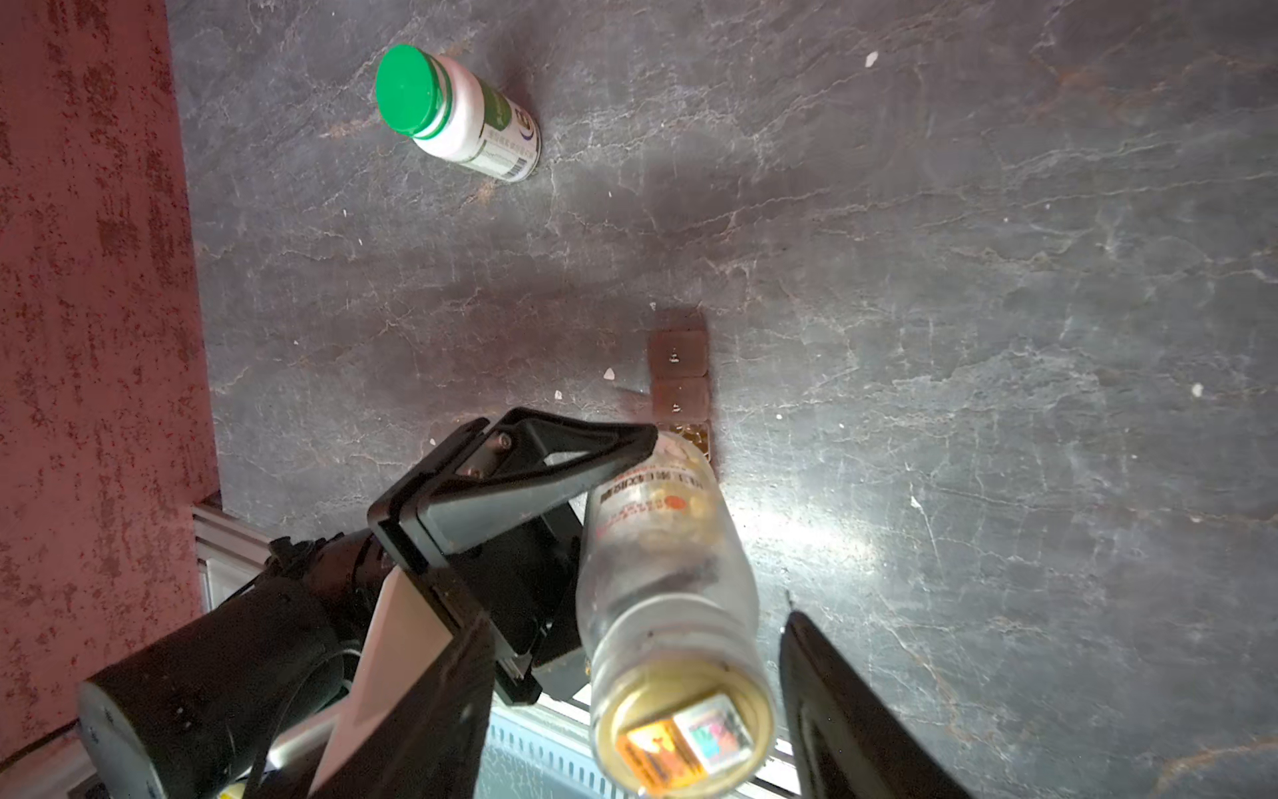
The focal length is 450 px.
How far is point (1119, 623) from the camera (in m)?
0.26
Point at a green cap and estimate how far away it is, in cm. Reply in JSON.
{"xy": [410, 92], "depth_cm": 24.0}
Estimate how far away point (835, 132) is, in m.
0.27
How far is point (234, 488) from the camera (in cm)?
54.1
